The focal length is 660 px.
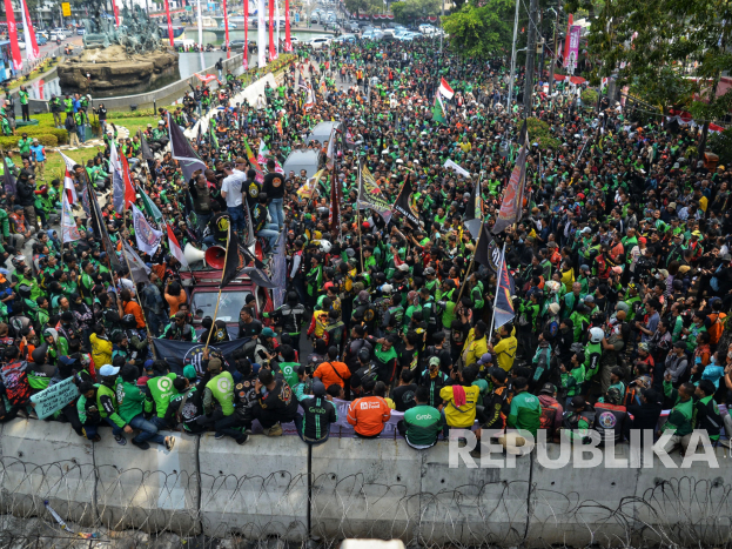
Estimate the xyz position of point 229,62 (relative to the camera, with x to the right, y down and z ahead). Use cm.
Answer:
(-1169, -1815, 5794)

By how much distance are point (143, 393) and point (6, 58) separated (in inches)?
2061

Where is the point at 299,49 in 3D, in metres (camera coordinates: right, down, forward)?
(-6.41, -21.53, 64.62)

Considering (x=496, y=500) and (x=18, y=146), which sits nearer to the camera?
(x=496, y=500)

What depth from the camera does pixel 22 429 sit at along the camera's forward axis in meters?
8.14

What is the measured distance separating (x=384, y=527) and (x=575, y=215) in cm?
991

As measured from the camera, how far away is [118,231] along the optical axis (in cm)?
1522

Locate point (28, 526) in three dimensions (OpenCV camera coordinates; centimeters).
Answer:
(-407, 304, 806)

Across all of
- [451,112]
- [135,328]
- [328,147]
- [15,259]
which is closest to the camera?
[135,328]

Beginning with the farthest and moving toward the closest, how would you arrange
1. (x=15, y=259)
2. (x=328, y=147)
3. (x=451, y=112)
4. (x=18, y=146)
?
(x=451, y=112) → (x=18, y=146) → (x=328, y=147) → (x=15, y=259)

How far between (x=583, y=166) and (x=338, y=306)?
43.6 ft

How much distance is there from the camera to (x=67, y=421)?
8.18 metres

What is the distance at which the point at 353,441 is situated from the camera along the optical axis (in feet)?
25.6

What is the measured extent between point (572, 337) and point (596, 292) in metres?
1.00

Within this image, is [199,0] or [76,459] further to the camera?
[199,0]

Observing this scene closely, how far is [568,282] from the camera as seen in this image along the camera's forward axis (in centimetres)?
1183

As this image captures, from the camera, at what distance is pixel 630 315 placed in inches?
406

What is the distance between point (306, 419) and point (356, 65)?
48.6 meters

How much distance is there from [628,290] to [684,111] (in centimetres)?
1476

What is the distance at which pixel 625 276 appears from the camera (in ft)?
43.1

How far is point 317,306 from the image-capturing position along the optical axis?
11.4 metres

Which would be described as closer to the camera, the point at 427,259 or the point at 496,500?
the point at 496,500

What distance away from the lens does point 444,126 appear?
90.7 ft
